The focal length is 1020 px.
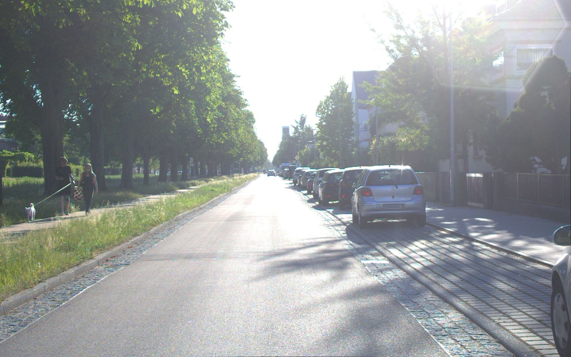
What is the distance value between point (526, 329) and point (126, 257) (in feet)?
35.2

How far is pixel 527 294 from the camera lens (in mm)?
11714

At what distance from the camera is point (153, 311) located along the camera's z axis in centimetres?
1068

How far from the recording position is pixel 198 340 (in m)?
8.78

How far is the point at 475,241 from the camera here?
792 inches

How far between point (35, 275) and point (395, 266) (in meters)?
5.82

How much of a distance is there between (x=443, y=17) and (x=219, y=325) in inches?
1291

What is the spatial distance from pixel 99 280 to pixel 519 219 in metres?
14.5

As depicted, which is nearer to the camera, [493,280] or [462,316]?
[462,316]

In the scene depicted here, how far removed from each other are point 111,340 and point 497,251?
1043 centimetres

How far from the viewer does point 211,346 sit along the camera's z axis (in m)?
8.44

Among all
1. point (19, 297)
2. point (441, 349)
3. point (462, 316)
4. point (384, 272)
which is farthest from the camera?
point (384, 272)

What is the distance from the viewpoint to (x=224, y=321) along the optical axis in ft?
32.3

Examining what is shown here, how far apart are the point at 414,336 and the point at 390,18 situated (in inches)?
1383

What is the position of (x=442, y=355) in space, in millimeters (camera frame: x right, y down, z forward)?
(1270, 1434, 8160)

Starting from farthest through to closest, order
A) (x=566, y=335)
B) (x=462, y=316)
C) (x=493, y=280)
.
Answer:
(x=493, y=280) → (x=462, y=316) → (x=566, y=335)

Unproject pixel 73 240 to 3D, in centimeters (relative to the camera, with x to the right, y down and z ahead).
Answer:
(-389, 121, 1885)

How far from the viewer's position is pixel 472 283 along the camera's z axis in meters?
13.1

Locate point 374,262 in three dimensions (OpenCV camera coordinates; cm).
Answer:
(151, 144, 1684)

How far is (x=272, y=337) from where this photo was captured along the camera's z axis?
29.6 ft

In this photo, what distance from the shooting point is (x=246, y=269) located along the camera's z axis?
50.4 feet

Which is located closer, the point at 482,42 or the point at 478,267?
the point at 478,267

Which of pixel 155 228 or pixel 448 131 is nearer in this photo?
pixel 155 228
